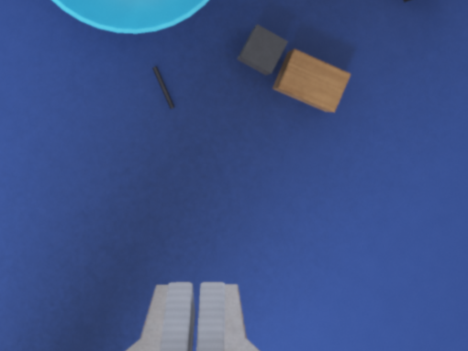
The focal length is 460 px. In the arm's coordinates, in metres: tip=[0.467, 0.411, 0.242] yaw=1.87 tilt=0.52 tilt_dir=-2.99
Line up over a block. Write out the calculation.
Block: pixel (262, 50)
Spot straight below the gripper: (194, 163)
Gap right in the picture ≈ 0.057 m
Gap up in the picture ≈ 0.096 m
Picture right, in the arm's axes = (cos(yaw), sin(yaw)) = (cos(1.87), sin(1.87)) = (-0.295, 0.956)
Picture up, in the arm's axes = (-sin(yaw), cos(yaw)) = (-0.956, -0.295)
Move = gap right × picture right + gap up × picture up = 0.057 × (-0.295, 0.956) + 0.096 × (-0.956, -0.295) = (-0.109, 0.026) m
Target = tip + move = (0.467, 0.411) + (-0.109, 0.026) = (0.358, 0.437) m
Length of the move = √((-0.109)² + 0.026²) = 0.112 m
Already lined up (within 0.02 m)? 0.112 ≥ 0.02, so no
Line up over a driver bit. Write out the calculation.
Driver bit: pixel (163, 87)
Spot straight below the gripper: (194, 163)
Gap right in the picture ≈ -0.026 m
Gap up in the picture ≈ 0.066 m
Picture right, in the arm's axes = (cos(yaw), sin(yaw)) = (cos(1.87), sin(1.87)) = (-0.295, 0.956)
Picture up, in the arm's axes = (-sin(yaw), cos(yaw)) = (-0.956, -0.295)
Move = gap right × picture right + gap up × picture up = -0.026 × (-0.295, 0.956) + 0.066 × (-0.956, -0.295) = (-0.055, -0.044) m
Target = tip + move = (0.467, 0.411) + (-0.055, -0.044) = (0.412, 0.367) m
Length of the move = √((-0.055)² + (-0.044)²) = 0.070 m
Already lined up (within 0.02 m)? 0.070 ≥ 0.02, so no
